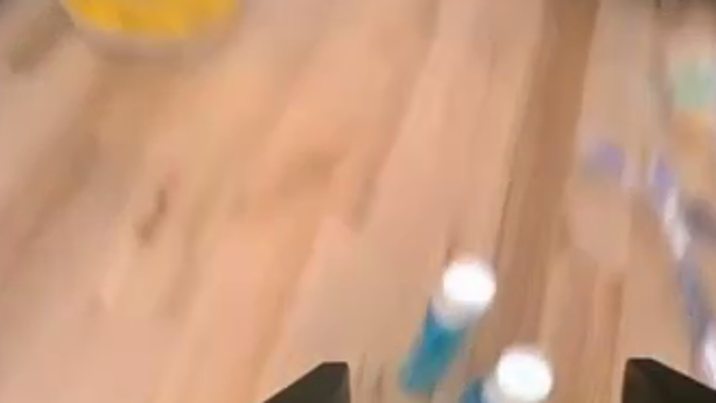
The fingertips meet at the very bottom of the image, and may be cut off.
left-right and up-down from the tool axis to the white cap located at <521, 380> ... 0.9 inches right; 3.0 inches down
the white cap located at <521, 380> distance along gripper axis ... 5.5 inches
